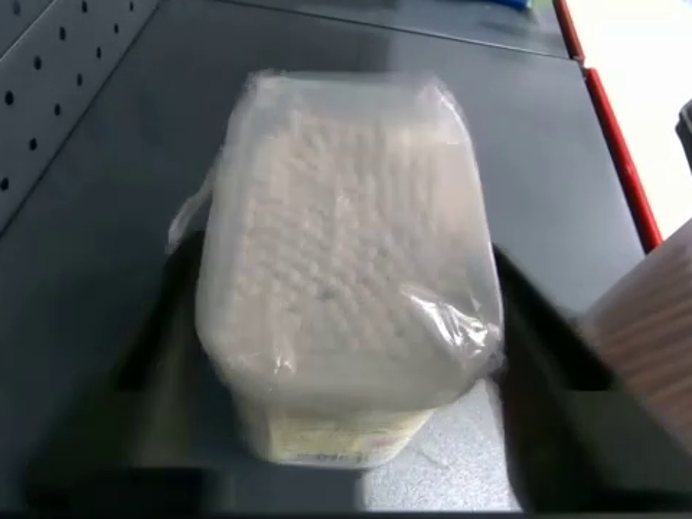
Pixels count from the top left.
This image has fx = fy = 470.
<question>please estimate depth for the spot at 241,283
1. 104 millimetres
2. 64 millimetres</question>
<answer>1.</answer>
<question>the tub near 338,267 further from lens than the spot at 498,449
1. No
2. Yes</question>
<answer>1.</answer>
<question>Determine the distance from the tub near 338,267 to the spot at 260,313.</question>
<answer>21 millimetres</answer>
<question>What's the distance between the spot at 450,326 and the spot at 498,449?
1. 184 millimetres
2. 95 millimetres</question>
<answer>2.</answer>
